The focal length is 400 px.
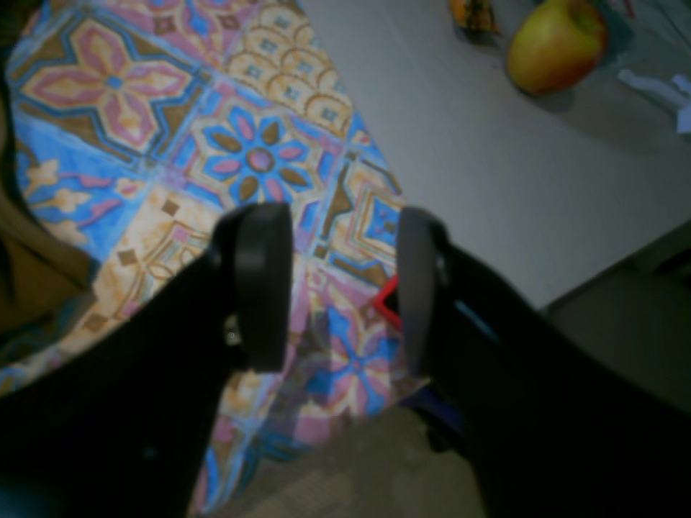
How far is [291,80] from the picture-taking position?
0.263 meters

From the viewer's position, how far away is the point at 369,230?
0.242 metres

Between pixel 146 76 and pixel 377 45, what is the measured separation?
17.4 centimetres

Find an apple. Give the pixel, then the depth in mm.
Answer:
[554, 44], 316 mm

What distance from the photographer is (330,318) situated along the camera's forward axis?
21.2 cm

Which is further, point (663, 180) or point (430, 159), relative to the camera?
point (663, 180)

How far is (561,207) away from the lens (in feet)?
1.056

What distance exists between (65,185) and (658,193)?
1.600 feet

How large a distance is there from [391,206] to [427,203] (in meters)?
0.029

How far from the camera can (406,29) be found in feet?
1.080

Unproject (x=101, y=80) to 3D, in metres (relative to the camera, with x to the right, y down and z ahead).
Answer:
(-0.134, -0.098, 0.212)

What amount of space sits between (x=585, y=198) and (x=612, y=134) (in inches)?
4.40

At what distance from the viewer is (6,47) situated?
19.8 cm

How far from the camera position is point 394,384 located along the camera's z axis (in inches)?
8.31

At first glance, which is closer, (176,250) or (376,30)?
(176,250)

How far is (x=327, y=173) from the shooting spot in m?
0.246

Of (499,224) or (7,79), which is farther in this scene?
(499,224)

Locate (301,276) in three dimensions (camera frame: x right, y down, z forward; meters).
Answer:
(-0.024, 0.010, 0.215)

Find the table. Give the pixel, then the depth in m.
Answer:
(114, 87), 0.214 m
